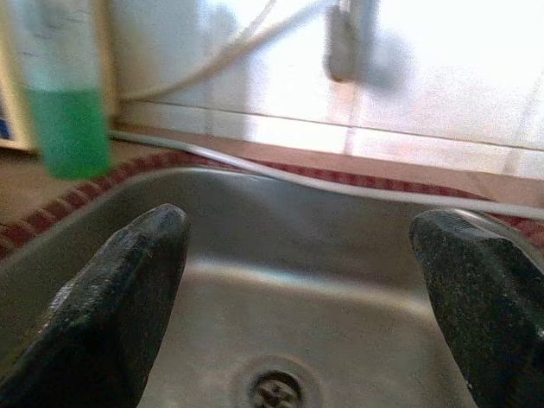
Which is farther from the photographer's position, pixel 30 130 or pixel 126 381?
pixel 30 130

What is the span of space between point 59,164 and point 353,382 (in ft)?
1.140

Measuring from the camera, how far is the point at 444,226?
0.282ft

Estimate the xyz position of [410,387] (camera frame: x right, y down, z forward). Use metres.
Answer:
(0.133, 0.176, 0.335)

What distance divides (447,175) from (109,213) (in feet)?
1.223

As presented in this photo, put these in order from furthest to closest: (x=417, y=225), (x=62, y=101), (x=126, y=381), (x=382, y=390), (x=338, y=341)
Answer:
1. (x=338, y=341)
2. (x=382, y=390)
3. (x=62, y=101)
4. (x=417, y=225)
5. (x=126, y=381)

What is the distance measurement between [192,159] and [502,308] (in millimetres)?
372

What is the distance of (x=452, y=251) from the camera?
0.080m

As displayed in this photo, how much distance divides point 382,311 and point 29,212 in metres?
0.368

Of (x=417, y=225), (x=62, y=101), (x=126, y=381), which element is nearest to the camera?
(x=126, y=381)

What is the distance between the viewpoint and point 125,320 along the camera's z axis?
0.063 meters

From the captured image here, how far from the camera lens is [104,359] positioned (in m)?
0.059

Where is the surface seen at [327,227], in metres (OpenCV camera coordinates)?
(0.063, 0.027, 0.396)

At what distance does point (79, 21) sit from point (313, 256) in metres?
0.326

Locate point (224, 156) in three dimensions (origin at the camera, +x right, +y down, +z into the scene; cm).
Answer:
(-5.4, -5.5, 39.7)

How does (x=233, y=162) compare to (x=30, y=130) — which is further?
(x=233, y=162)

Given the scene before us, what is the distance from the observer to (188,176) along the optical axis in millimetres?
398

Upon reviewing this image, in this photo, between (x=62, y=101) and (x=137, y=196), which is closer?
(x=62, y=101)

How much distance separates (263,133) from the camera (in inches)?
18.02

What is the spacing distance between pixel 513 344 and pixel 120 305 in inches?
2.72

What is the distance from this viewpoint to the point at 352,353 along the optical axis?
1.199 ft

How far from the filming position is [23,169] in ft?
1.092

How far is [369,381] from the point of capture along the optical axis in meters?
0.340
